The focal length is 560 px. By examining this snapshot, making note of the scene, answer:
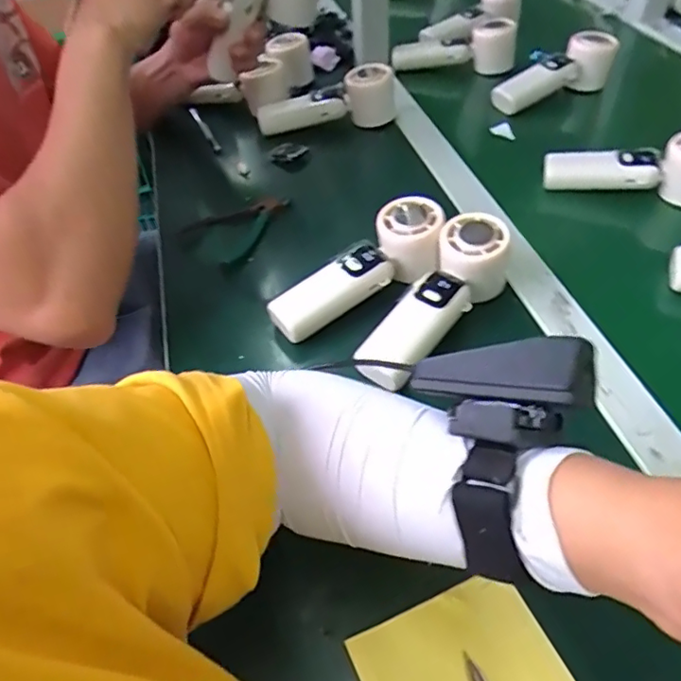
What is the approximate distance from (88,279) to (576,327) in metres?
0.373

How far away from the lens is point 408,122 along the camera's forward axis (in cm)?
67.6

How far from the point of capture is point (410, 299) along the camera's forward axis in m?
0.445

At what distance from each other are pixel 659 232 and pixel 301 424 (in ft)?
1.577

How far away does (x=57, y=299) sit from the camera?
395 mm

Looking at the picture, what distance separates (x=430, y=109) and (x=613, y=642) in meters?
0.683

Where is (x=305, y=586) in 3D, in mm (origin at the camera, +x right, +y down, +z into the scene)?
(-20, 138, 316)

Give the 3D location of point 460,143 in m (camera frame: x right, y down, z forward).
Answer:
(0.181, -0.298, 0.853)

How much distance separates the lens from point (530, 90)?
0.681m

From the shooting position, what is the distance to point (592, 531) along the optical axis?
19.3 cm

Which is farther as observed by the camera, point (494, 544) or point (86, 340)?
point (86, 340)

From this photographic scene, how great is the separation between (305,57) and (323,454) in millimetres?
642

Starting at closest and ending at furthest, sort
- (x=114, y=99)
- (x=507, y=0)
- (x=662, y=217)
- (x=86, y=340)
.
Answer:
(x=114, y=99), (x=86, y=340), (x=662, y=217), (x=507, y=0)

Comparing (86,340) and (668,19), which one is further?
(668,19)

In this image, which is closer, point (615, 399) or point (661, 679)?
point (615, 399)

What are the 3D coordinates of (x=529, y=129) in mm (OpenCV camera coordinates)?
(243, -272, 727)

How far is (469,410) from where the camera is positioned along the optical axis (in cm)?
22.9

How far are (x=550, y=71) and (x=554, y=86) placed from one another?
2.2 centimetres

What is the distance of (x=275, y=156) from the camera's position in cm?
65.5

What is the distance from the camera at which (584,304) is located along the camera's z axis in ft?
1.959

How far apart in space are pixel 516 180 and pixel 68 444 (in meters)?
0.711

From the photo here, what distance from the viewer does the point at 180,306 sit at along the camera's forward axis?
0.517 m

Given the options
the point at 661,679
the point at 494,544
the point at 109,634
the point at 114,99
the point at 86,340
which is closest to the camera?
the point at 109,634
